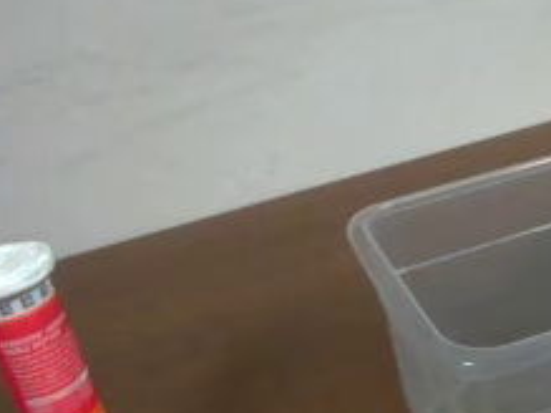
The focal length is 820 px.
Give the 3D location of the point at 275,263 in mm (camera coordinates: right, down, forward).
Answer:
(2, 39, 562)

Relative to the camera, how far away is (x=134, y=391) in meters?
0.459

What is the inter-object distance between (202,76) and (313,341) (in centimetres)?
25.1

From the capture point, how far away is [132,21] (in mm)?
608

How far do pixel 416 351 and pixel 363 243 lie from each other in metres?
0.071

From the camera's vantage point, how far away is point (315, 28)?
636 millimetres

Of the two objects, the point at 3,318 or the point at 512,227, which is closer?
the point at 3,318

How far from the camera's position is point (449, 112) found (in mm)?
682

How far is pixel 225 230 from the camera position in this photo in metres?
0.632

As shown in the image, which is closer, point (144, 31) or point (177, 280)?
point (177, 280)

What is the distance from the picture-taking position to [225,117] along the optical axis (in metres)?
0.646

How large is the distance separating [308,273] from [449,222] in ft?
0.609

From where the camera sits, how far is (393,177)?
0.660m

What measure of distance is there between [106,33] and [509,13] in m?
0.315

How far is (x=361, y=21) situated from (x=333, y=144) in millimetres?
100

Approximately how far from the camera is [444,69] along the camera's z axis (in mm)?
668

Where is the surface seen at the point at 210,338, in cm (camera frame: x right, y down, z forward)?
(-3.6, 7.8, 49.1)

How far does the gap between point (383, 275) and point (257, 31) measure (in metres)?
0.350

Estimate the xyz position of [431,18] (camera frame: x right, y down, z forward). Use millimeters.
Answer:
(126, -149, 650)

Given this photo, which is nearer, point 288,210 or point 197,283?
point 197,283

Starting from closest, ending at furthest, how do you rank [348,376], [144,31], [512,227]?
[512,227], [348,376], [144,31]

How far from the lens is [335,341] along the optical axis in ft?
1.503

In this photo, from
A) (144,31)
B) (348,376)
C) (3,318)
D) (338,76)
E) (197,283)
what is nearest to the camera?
(3,318)
